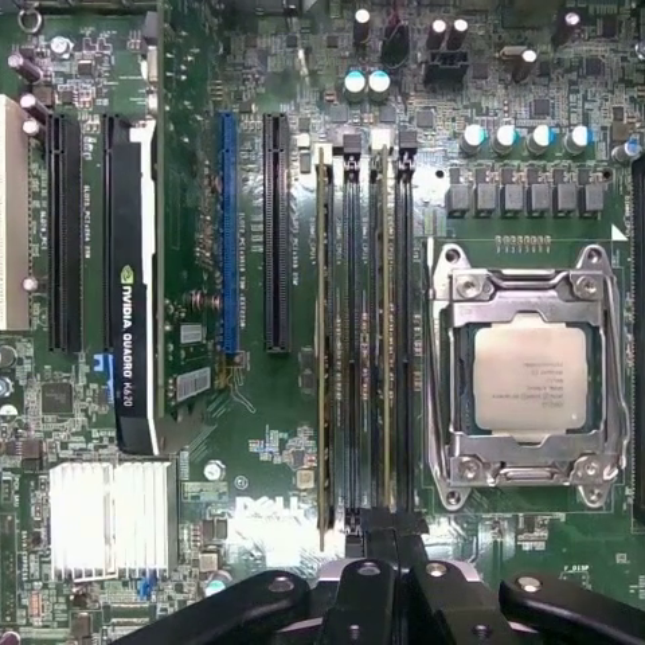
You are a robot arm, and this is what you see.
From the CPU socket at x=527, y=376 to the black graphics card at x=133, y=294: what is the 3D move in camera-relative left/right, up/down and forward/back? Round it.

Left 12 cm, up 3 cm and back 6 cm

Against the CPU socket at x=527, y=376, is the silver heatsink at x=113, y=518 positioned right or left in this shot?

Left

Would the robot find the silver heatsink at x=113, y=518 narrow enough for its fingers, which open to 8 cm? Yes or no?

Yes

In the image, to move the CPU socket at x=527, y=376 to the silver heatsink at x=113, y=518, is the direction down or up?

Down

